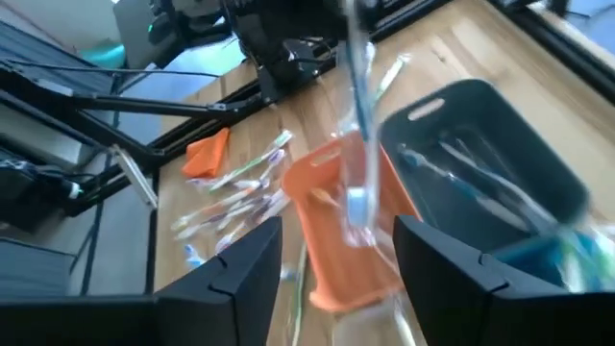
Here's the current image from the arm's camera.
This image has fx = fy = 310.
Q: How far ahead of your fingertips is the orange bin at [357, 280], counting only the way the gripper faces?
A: 0.226 m
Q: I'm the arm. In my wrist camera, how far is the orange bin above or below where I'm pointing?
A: Down by 0.210 m
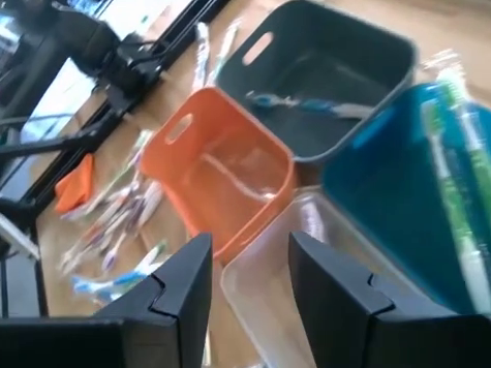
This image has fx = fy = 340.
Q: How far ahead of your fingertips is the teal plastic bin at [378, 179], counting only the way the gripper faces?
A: 0.221 m
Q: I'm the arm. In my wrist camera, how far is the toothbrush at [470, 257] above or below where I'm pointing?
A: Down by 0.083 m
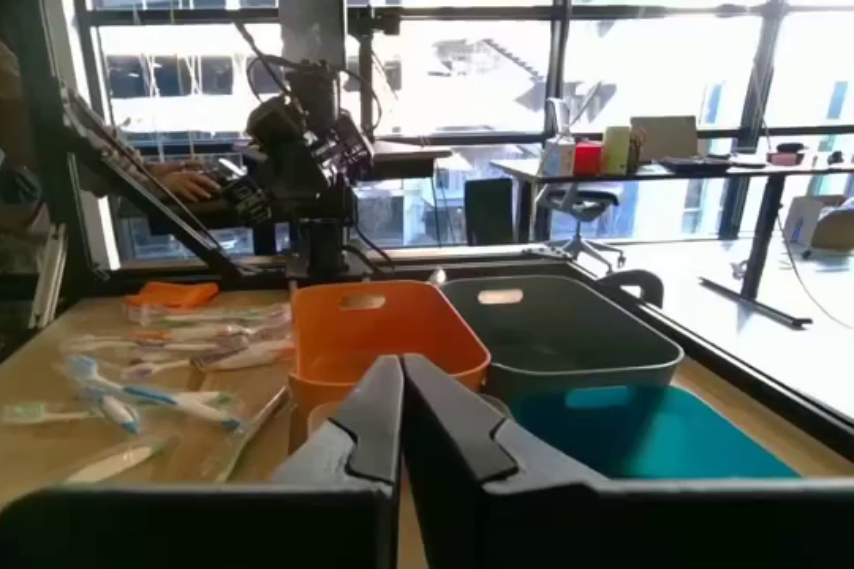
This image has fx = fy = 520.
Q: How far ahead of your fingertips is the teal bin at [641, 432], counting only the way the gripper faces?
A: 0.204 m
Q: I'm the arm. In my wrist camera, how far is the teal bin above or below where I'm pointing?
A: Down by 0.167 m
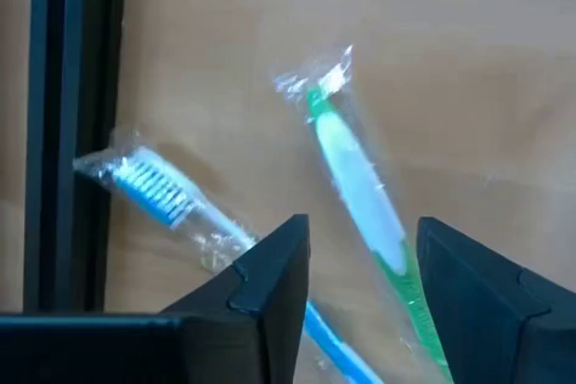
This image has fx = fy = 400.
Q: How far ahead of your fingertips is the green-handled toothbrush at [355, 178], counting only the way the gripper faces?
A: 0.031 m
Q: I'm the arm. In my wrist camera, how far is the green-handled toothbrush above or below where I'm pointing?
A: Up by 0.006 m
